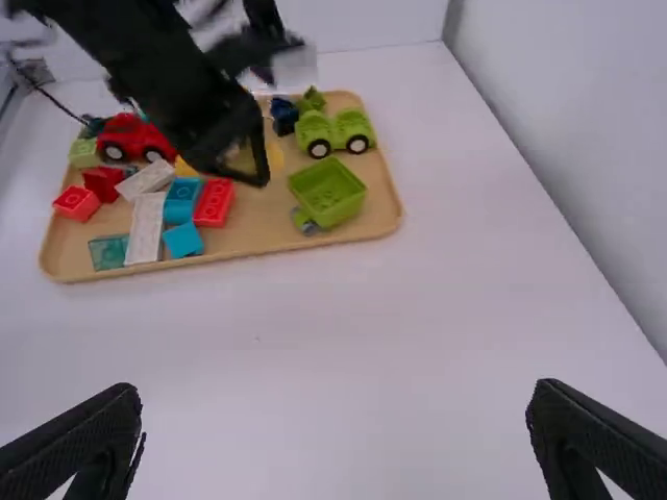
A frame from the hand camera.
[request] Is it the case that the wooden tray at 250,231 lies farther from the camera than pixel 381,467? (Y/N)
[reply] Y.
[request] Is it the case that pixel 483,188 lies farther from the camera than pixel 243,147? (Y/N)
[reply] Y.
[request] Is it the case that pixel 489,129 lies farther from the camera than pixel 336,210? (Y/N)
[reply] Y.
